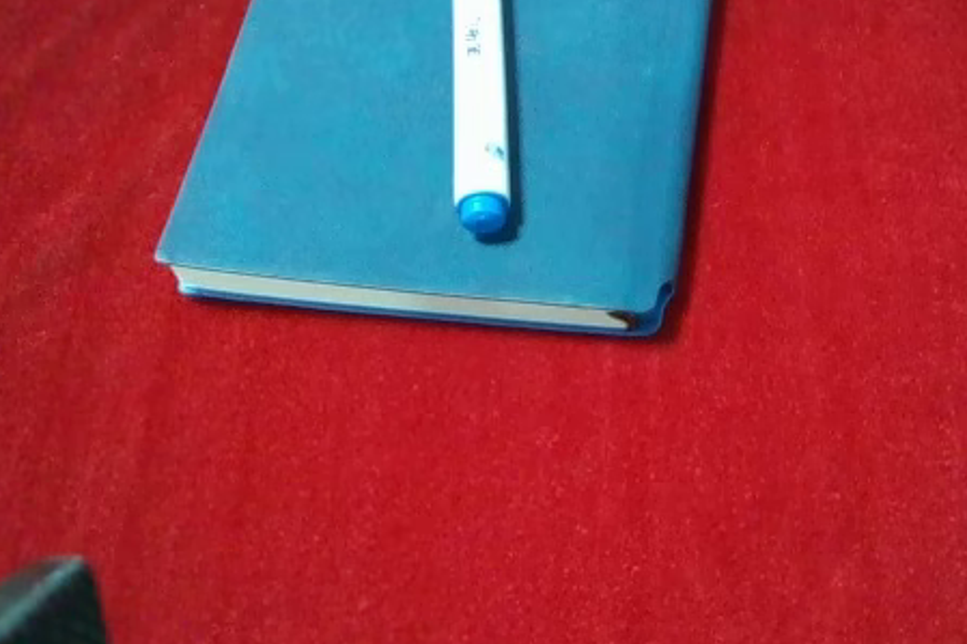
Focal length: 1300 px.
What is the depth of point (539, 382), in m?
0.376
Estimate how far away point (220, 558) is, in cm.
35.1
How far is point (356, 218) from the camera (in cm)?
38.8
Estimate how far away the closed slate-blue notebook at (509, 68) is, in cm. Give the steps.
Actual size ~ 15.2 cm
Edges: (237, 40), (702, 88)
Size in pixels = sqrt((702 - 237)**2 + (88 - 40)**2) = 467 px
Distance from the camera = focal length * actual size / size in pixels = 1300 * 15.2 / 467 = 42.3 cm
